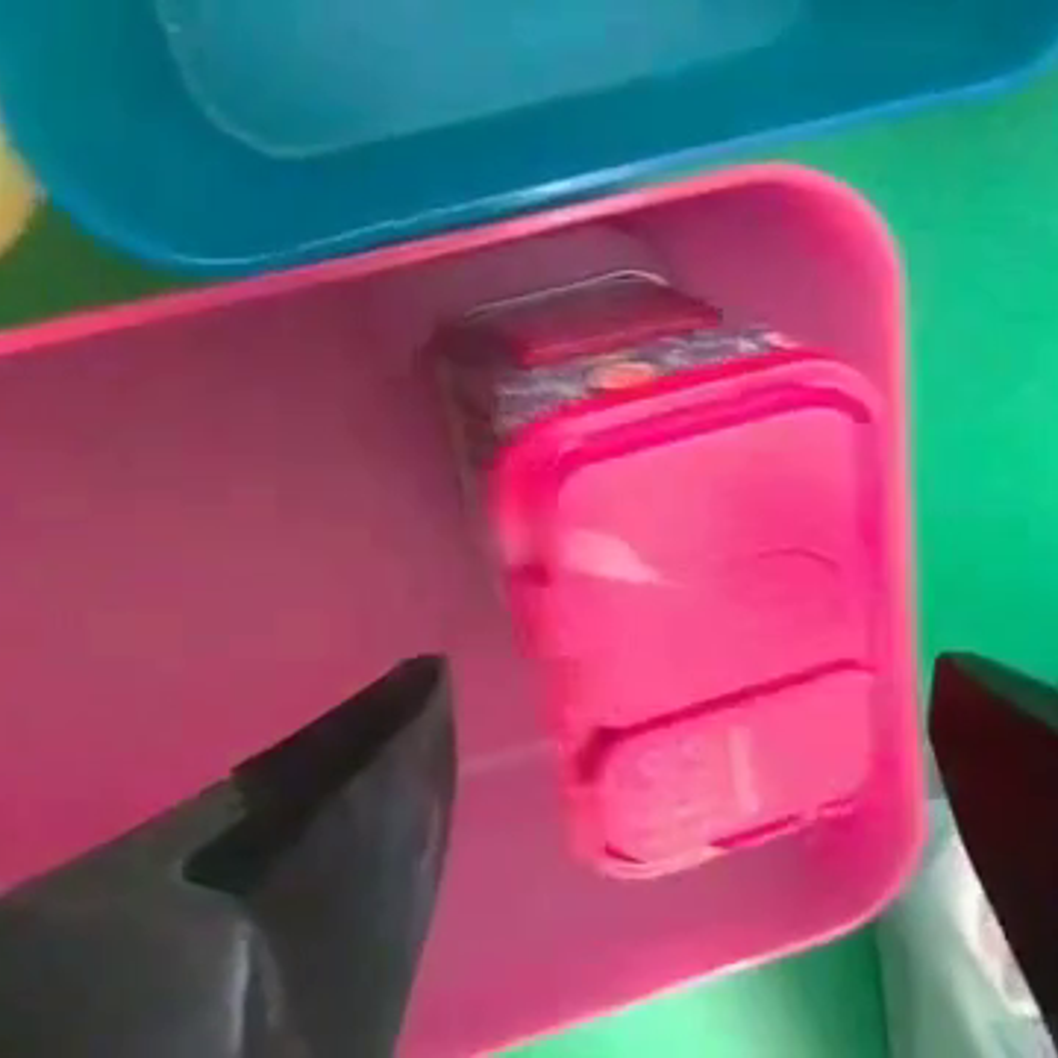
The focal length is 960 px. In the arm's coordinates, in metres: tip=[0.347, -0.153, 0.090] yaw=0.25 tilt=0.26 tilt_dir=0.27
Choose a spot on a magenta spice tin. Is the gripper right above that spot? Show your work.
Magenta spice tin: at (680, 592)
Spot straight below the gripper: (705, 689)
Gap right in the picture ≈ -0.003 m
Gap up in the picture ≈ 0.012 m
Picture right, in the arm's axes = (cos(yaw), sin(yaw)) = (cos(0.25), sin(0.25)) = (0.969, 0.247)
Picture up, in the arm's axes = (-sin(yaw), cos(yaw)) = (-0.247, 0.969)
Move = gap right * picture right + gap up * picture up = -0.003 * (0.969, 0.247) + 0.012 * (-0.247, 0.969) = (-0.006, 0.011) m
Target = tip + move = (0.347, -0.153) + (-0.006, 0.011) = (0.341, -0.142) m
Length of the move = sqrt((-0.006)^2 + 0.011^2) = 0.013 m
Lined up (within 0.02 m)? 0.013 < 0.02, so yes
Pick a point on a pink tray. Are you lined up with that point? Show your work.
Pink tray: at (110, 621)
Spot straight below the gripper: (705, 689)
Gap right in the picture ≈ -0.086 m
Gap up in the picture ≈ -0.020 m (measured parallel to the ground, though from here the point appears above the landing spot)
Picture right, in the arm's axes = (cos(yaw), sin(yaw)) = (cos(0.25), sin(0.25)) = (0.969, 0.247)
Picture up, in the arm's axes = (-sin(yaw), cos(yaw)) = (-0.247, 0.969)
Move = gap right * picture right + gap up * picture up = -0.086 * (0.969, 0.247) + (-0.020) * (-0.247, 0.969) = (-0.078, -0.041) m
Target = tip + move = (0.347, -0.153) + (-0.078, -0.041) = (0.269, -0.194) m
Length of the move = sqrt((-0.078)^2 + (-0.041)^2) = 0.088 m
Lined up (within 0.02 m)? 0.088 >= 0.02, so no
